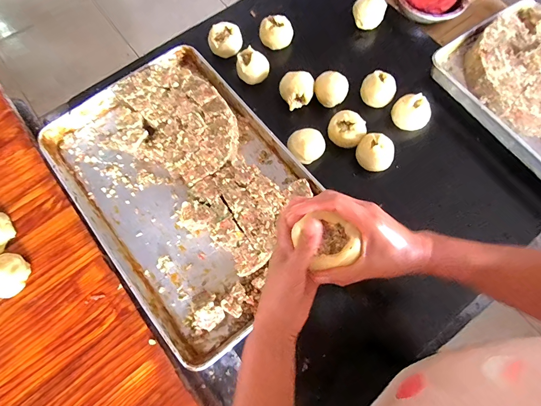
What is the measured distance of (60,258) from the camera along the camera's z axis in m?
0.582

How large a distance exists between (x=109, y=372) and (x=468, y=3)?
1159 millimetres

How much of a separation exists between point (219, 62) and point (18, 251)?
61.3 centimetres

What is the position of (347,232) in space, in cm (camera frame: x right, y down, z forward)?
(8.2, 3.1, 32.0)

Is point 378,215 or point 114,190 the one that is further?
point 114,190

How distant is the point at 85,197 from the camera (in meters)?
0.647

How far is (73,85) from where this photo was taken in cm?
151.4

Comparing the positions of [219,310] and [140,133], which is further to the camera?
[140,133]

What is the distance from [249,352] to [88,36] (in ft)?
6.785

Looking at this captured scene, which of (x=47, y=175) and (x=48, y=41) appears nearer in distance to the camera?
(x=47, y=175)

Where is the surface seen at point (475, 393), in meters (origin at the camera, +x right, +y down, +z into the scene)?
(0.184, 0.171, 0.273)

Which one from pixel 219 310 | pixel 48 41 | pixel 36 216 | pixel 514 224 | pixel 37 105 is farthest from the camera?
pixel 48 41

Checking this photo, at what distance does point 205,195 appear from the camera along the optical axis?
600 millimetres

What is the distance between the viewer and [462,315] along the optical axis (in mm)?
588

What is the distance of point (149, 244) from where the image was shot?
626 mm

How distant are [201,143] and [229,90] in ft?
0.496

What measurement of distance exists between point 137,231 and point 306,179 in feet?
1.208

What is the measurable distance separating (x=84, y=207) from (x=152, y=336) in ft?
0.966

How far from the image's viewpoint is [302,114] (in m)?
0.746

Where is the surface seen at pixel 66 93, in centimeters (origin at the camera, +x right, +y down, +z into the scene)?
(-101.4, -54.6, 150.9)

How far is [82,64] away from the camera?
158.8cm

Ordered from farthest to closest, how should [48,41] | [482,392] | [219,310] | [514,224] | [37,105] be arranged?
[48,41] > [37,105] > [514,224] > [219,310] > [482,392]

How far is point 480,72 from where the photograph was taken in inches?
27.16
